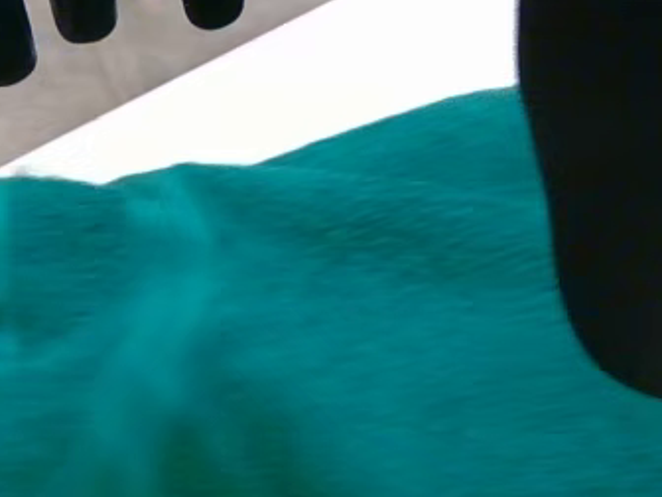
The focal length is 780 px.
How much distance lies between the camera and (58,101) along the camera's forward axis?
2.222 feet

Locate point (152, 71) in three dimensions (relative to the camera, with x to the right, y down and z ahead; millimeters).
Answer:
(-169, -167, 724)

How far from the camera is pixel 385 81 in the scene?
481mm

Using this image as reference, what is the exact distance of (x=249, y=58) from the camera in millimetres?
692

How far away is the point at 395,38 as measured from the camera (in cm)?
56.6

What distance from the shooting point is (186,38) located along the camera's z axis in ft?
2.42

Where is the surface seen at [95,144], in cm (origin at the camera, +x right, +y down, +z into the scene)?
(-18.7, -8.3, 60.0)

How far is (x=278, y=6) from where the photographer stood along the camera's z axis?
2.577ft

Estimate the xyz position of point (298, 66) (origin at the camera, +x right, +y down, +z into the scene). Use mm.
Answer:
(-26, -138, 594)

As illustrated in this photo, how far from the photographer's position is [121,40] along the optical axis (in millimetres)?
699

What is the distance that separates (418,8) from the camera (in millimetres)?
625

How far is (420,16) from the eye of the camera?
60.1cm
